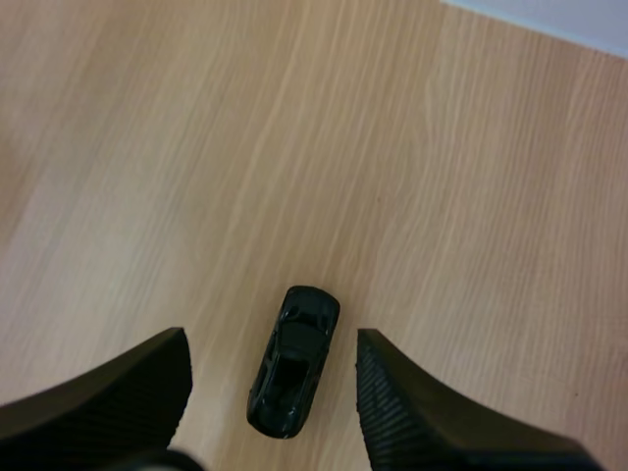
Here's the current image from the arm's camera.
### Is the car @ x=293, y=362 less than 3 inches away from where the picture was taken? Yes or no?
no

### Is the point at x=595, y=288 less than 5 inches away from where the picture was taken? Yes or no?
no

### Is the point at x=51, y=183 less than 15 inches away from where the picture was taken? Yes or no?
yes

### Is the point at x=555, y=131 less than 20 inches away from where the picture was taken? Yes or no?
yes

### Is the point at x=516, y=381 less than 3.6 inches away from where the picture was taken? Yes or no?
no

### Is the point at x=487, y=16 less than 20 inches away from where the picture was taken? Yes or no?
yes

